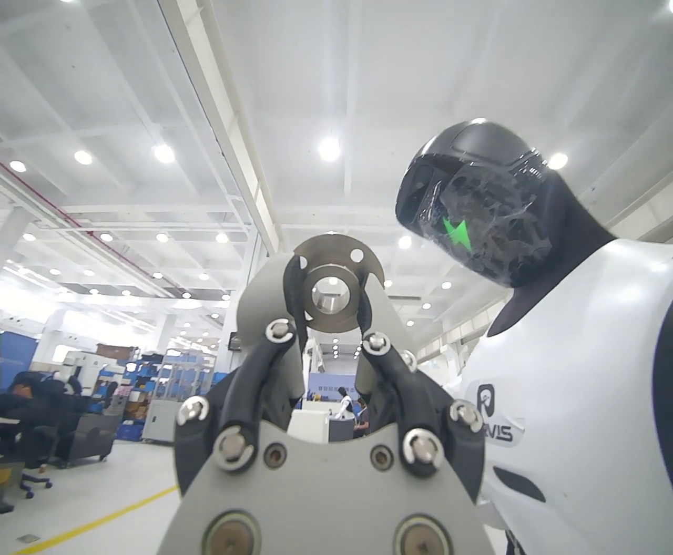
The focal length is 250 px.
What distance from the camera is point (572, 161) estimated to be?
21.581 feet

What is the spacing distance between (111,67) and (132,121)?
4.961 ft

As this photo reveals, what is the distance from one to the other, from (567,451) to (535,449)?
0.03 m

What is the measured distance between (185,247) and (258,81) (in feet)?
21.97

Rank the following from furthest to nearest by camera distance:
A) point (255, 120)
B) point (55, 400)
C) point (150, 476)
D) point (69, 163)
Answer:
point (69, 163) → point (255, 120) → point (150, 476) → point (55, 400)

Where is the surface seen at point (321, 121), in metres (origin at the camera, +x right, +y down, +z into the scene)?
(-0.139, -4.048, 6.264)

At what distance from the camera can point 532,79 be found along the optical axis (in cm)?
509.3

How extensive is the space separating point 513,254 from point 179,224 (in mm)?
10635

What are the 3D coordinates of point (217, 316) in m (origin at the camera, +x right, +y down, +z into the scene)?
(-4.337, 1.384, 9.899)

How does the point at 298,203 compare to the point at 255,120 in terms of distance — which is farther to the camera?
the point at 298,203

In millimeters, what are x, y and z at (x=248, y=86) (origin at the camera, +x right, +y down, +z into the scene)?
(-1812, -4518, 5640)

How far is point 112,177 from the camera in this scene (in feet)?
27.30

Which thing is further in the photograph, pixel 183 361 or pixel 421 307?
pixel 421 307

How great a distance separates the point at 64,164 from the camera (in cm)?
807.3

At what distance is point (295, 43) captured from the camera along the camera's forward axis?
192.37 inches

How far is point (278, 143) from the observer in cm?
681.6

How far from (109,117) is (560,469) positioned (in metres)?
10.18

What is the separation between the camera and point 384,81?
215.64 inches

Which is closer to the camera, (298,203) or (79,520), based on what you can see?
(79,520)

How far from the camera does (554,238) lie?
272 millimetres

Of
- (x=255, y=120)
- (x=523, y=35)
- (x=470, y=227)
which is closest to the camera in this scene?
(x=470, y=227)

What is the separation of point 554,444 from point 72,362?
490.1 cm

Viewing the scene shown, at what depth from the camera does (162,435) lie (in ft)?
16.57
